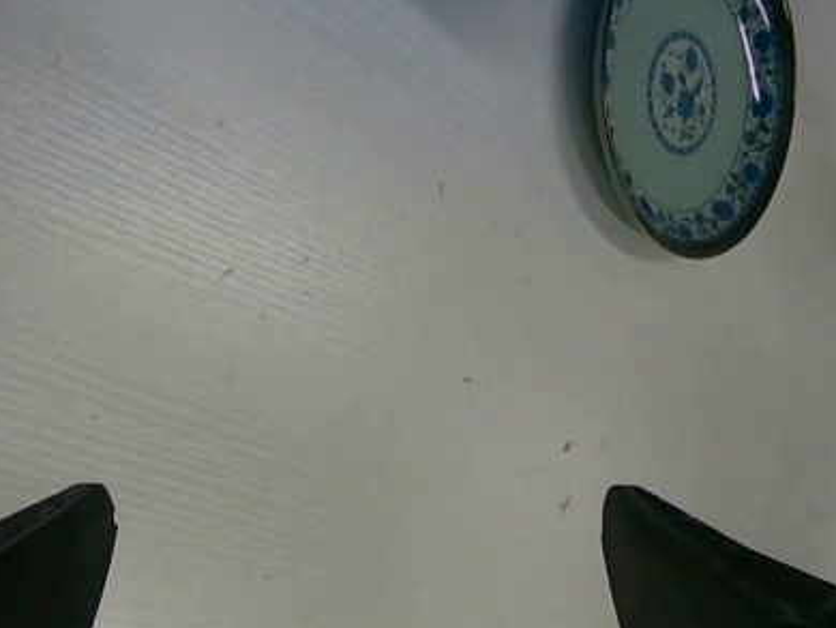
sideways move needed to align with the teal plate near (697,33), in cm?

Right by 14.0 centimetres

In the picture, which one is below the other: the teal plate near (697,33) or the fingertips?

The fingertips

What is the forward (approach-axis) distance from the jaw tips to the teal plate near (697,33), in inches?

Approximately 11.1 inches

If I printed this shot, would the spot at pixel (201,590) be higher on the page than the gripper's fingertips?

No

